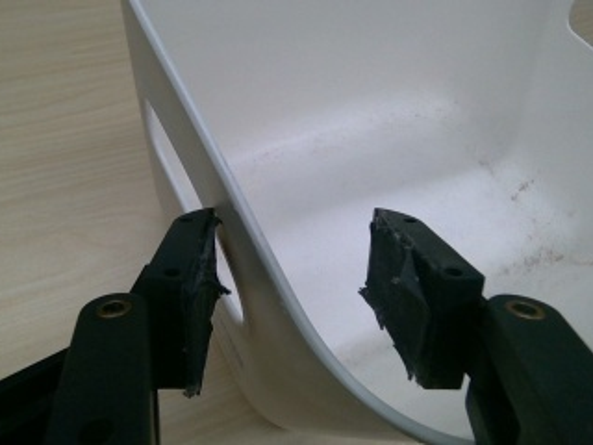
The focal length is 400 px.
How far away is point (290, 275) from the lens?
23.1 centimetres

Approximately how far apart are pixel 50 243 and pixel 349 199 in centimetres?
18.2

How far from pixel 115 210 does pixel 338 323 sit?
0.483 ft

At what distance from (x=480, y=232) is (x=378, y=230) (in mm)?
194

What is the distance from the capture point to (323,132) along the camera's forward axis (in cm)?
28.0

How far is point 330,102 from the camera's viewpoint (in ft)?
0.903

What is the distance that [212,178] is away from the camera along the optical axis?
0.099 m

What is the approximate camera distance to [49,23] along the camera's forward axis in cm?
32.1

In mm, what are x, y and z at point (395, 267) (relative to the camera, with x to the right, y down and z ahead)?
(21, 10, 89)

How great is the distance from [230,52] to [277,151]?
0.231 feet

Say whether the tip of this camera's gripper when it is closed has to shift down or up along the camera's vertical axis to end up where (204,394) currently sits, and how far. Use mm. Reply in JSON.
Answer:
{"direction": "down", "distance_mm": 76}

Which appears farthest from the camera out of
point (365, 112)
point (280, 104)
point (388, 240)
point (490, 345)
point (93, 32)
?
point (93, 32)

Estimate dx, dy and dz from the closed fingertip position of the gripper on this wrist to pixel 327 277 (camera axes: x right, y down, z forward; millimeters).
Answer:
(18, 24, 120)

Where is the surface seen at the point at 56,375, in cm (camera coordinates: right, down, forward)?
(-3.9, 2.5, 6.1)

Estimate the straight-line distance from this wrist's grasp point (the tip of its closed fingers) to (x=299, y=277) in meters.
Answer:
0.120

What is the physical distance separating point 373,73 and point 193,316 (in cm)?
24.4

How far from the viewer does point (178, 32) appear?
20.3cm

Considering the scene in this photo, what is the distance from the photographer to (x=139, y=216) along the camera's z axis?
23.8 centimetres

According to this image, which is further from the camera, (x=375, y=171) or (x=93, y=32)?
(x=93, y=32)

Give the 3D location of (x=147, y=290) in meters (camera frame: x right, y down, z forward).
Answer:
(-0.027, 0.012, 0.071)

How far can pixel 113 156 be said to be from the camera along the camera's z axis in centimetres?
25.9

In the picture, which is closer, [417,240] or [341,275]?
[417,240]

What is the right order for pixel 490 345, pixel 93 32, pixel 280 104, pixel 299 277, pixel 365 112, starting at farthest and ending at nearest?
1. pixel 93 32
2. pixel 365 112
3. pixel 280 104
4. pixel 299 277
5. pixel 490 345

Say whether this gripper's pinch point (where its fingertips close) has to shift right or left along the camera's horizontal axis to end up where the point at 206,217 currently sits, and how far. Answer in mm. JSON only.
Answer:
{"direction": "left", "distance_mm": 22}

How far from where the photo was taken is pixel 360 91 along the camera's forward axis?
281 millimetres

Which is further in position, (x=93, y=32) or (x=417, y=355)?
(x=93, y=32)

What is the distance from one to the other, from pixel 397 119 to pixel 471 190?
0.233 feet
